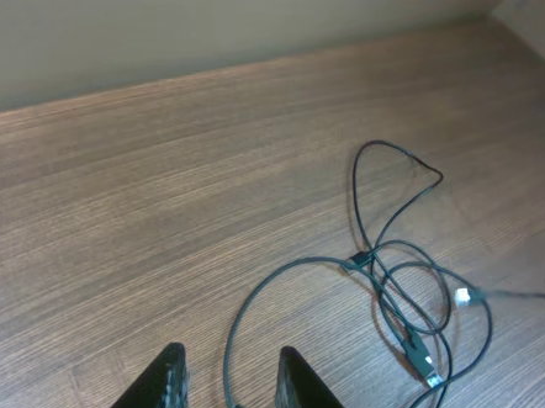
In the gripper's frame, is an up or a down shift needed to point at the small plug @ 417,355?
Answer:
down
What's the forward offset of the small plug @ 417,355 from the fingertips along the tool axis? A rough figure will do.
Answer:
222 millimeters
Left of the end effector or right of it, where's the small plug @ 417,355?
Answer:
right
